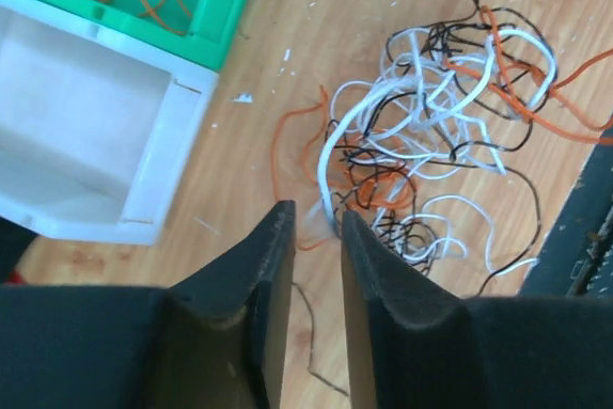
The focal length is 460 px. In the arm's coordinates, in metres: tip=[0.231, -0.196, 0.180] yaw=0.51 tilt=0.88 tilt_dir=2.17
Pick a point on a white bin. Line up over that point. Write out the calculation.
White bin: at (29, 110)
Spot straight below the gripper: (347, 185)
Error right in the image ≈ -0.233 m
Error up in the image ≈ 0.049 m
Image right, in the arm's axes = (cos(yaw), sin(yaw)) = (cos(0.51), sin(0.51)) = (0.873, 0.488)
Image up, in the arm's axes = (-sin(yaw), cos(yaw)) = (-0.488, 0.873)
Move = error right × image right + error up × image up = -0.233 × (0.873, 0.488) + 0.049 × (-0.488, 0.873) = (-0.227, -0.071) m
Goal = tip + move = (0.231, -0.196) + (-0.227, -0.071) = (0.004, -0.267) m
Length of the move = √((-0.227)² + (-0.071)²) = 0.238 m
Already lined up (within 0.02 m)? 0.238 ≥ 0.02, so no
